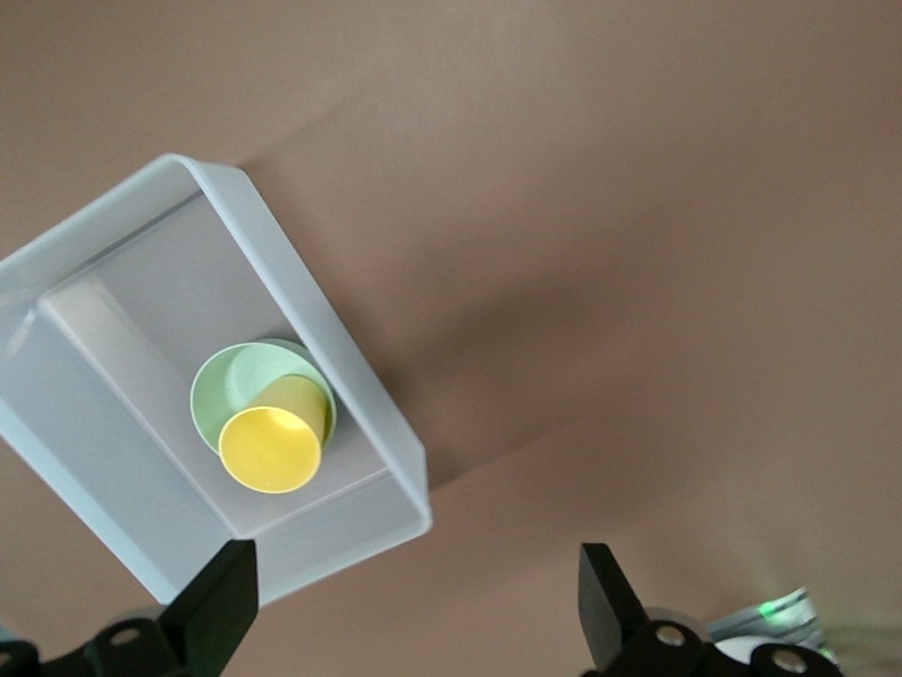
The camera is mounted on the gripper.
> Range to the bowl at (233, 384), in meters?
Around 0.502 meters
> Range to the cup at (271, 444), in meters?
Around 0.444 meters
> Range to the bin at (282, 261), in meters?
Around 0.409 meters
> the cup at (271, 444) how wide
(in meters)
Around 0.098 meters
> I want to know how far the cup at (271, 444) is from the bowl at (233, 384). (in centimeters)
Around 9.2 centimeters
